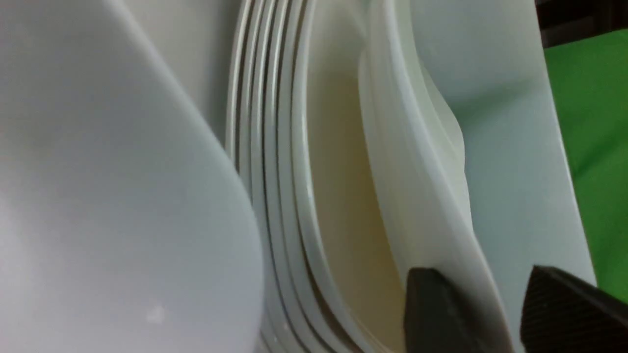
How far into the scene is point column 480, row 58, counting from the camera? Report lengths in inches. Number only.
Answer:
14.0
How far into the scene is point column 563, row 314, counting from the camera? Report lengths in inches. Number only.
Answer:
4.0
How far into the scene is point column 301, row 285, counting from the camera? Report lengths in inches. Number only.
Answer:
6.1
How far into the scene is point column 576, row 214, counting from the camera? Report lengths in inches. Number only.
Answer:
13.7
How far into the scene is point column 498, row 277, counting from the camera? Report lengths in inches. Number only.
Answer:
13.9
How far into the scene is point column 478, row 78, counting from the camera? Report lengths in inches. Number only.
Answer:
14.7
